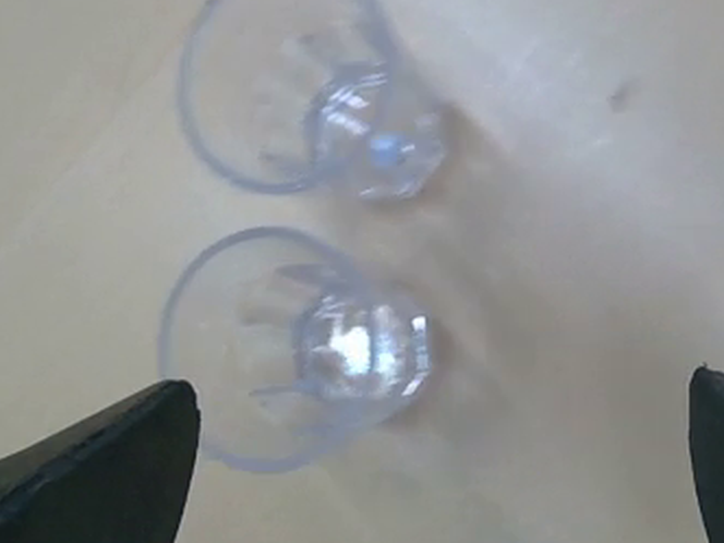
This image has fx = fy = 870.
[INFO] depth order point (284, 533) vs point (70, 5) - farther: point (70, 5)
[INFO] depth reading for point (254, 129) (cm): 31.6
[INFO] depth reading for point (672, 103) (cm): 25.8
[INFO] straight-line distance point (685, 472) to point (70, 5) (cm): 28.7
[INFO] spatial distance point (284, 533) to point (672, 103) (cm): 19.1
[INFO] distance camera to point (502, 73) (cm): 28.1
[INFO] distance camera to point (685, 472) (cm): 24.7
